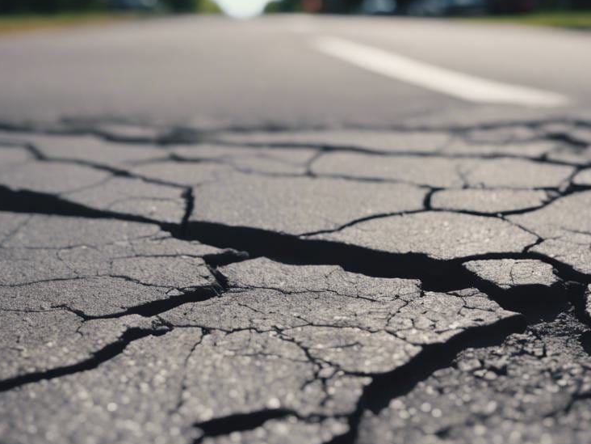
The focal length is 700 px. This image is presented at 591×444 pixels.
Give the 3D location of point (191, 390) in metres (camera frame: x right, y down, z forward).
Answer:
(-0.19, 0.31, 1.28)

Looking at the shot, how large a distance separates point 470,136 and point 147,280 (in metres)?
1.95

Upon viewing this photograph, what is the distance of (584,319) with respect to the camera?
61.6 inches

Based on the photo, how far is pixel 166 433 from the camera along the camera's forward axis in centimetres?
116

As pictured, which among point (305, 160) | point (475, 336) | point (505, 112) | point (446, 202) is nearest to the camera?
point (475, 336)

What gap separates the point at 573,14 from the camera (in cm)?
1461

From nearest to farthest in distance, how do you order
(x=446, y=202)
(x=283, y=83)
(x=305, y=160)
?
(x=446, y=202), (x=305, y=160), (x=283, y=83)

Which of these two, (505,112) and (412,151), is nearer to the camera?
(412,151)

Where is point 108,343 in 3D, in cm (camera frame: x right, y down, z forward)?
(-39, 25, 144)

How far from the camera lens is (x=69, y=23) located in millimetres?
15373

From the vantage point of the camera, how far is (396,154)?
290 centimetres

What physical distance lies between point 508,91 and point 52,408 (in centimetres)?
376

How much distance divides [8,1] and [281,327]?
25.9 metres

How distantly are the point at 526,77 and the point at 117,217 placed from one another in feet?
12.0

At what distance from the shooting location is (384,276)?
181 centimetres

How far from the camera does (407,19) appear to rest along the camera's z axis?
17.8m

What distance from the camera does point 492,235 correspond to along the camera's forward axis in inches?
78.8

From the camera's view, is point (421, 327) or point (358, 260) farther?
point (358, 260)

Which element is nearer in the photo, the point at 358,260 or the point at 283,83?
the point at 358,260

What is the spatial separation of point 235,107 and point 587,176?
6.95 feet

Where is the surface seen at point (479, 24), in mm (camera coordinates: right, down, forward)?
(3313, -3545, 12694)

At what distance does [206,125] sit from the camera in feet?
11.7

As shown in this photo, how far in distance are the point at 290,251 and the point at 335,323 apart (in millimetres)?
496
